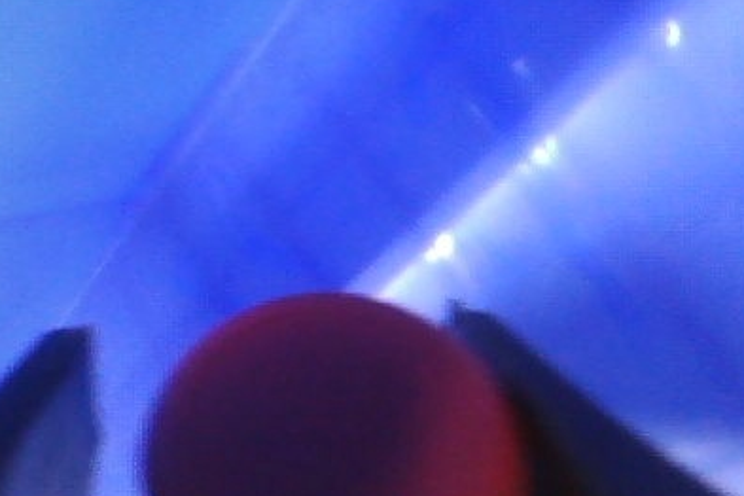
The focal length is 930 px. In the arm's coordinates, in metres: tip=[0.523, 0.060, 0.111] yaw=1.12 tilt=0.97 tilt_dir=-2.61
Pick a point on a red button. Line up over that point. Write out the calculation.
Red button: pixel (336, 449)
Spot straight below the gripper: (273, 391)
Error right in the image ≈ 0.022 m
Error up in the image ≈ -0.003 m
Image right, in the arm's axes = (cos(yaw), sin(yaw)) = (cos(1.12), sin(1.12)) = (0.436, 0.900)
Image up, in the arm's axes = (-sin(yaw), cos(yaw)) = (-0.900, 0.436)
Move = error right · image right + error up · image up = 0.022 · (0.436, 0.900) + (-0.003) · (-0.900, 0.436) = (0.012, 0.018) m
Goal = tip + move = (0.523, 0.060) + (0.012, 0.018) = (0.535, 0.078) m
Length of the move = √(0.012² + 0.018²) = 0.022 m
Already lined up (within 0.02 m)? 0.022 ≥ 0.02, so no
